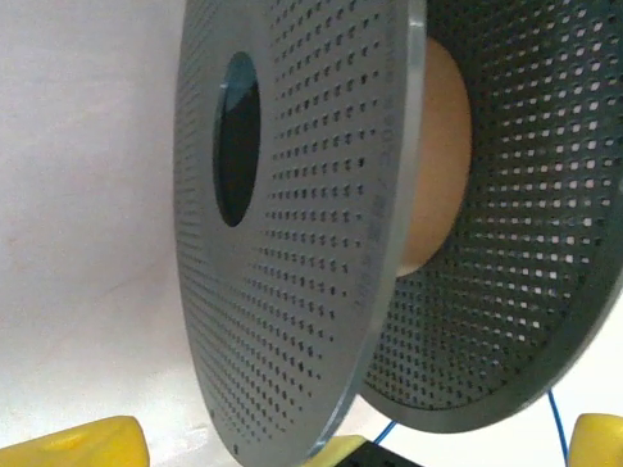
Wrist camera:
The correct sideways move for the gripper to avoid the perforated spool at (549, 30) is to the left.
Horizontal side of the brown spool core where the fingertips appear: left
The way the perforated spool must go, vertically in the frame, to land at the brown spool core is down.
